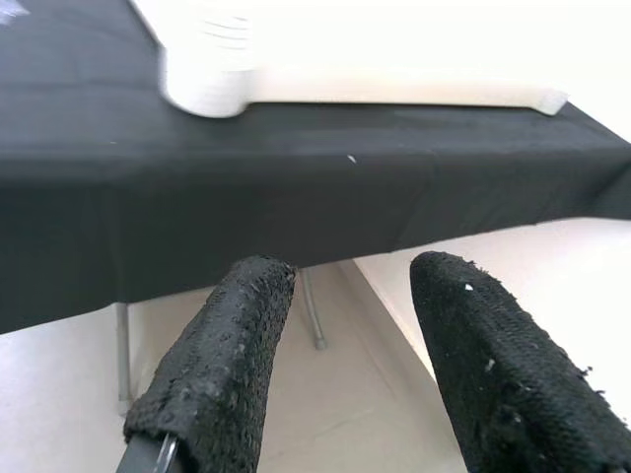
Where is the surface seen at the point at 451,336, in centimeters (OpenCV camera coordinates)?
(2.5, 2.0, 7.8)

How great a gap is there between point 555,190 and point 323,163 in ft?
1.205

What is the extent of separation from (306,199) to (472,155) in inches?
7.19

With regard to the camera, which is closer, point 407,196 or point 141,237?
point 141,237

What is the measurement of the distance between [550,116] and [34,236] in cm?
60.3

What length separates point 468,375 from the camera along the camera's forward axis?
0.230 ft

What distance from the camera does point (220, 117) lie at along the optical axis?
27.4 cm

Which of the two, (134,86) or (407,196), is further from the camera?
(407,196)

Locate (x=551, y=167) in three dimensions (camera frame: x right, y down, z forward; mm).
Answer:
(269, -80, 466)

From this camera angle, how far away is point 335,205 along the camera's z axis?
32.5 centimetres

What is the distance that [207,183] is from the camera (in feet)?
0.842

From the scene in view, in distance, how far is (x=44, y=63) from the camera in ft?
0.876

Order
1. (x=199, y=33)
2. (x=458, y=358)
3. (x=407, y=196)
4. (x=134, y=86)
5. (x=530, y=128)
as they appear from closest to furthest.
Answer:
1. (x=458, y=358)
2. (x=199, y=33)
3. (x=134, y=86)
4. (x=407, y=196)
5. (x=530, y=128)

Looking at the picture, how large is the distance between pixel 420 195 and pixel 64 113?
0.282 metres

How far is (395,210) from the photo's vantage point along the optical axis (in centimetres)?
37.0

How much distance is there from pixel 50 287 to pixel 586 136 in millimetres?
626

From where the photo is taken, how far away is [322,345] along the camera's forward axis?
1019 millimetres

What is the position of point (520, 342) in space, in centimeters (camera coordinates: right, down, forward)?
(3.1, 1.7, 6.3)

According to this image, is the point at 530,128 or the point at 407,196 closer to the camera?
the point at 407,196

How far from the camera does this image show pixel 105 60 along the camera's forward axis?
29.3 centimetres

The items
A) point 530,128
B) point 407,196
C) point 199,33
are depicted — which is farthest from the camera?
point 530,128

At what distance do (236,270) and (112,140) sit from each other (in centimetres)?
19.2

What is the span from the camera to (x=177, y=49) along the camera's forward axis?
0.224 m
